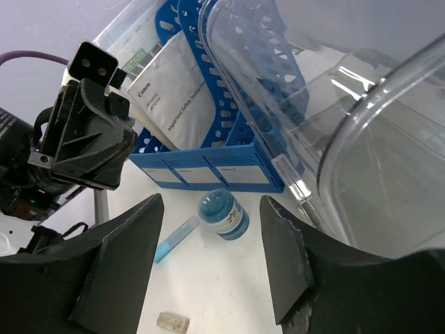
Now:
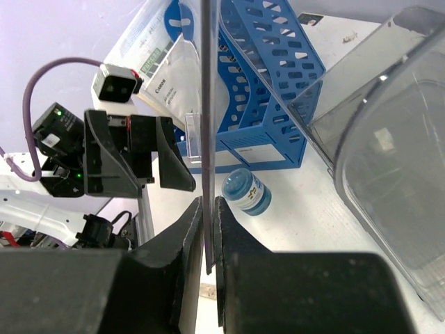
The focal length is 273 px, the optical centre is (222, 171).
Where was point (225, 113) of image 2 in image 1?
[210, 128]
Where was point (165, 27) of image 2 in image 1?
[155, 27]
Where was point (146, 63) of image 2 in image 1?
[128, 63]
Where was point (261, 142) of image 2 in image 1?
[248, 162]
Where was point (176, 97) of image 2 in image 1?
[159, 103]
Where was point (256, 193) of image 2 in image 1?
[236, 216]
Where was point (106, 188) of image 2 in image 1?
moved
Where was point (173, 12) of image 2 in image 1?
[165, 13]
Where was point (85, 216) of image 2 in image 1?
[33, 228]
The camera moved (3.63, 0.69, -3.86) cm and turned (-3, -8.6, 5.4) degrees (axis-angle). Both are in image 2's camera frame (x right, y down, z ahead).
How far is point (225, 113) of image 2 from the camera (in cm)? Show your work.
In image 1: (210, 128)
Lens distortion: small
Corrected for the turn = (210, 128) rotated by (3, 8.6, -5.4) degrees = (246, 112)
Shift in x = 246 - 225 = 21 px
Pixels from centre = 246 - 222 = 24 px
Depth = (focal length × move right - pixels from centre × move ahead) / shift = (273 × 3.63 - 24 × (-3.86)) / 21 = (990.99 - (-92.64)) / 21 = 1083.63 / 21 = 51.6 cm
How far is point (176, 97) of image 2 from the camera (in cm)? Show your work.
In image 1: (159, 103)
Lens distortion: small
Corrected for the turn = (159, 103) rotated by (3, 8.6, -5.4) degrees = (194, 94)
Shift in x = 194 - 176 = 18 px
Pixels from centre = 194 - 222 = -28 px
Depth = (focal length × move right - pixels from centre × move ahead) / shift = (273 × 3.63 - (-28) × (-3.86)) / 18 = (990.99 - 108.08) / 18 = 882.91 / 18 = 49.1 cm
